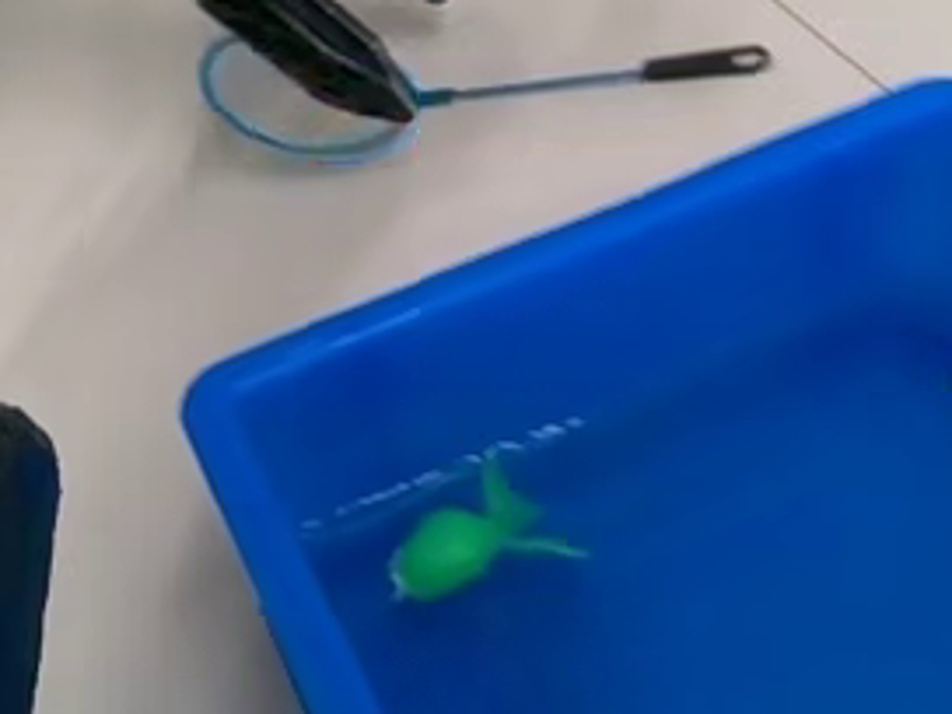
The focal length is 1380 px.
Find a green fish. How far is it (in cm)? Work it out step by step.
Location: (446, 554)
Opposite edges: (442, 598), (535, 508)
Apparent size = √((535 - 442)² + (598 - 508)²) = 129 px
Actual size ≈ 3.2 cm
Distance = focal length · actual size / apparent size = 1380 · 3.2 / 129 = 34.2 cm
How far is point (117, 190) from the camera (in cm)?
47.2
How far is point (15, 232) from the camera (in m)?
0.46
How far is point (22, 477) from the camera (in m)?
0.09
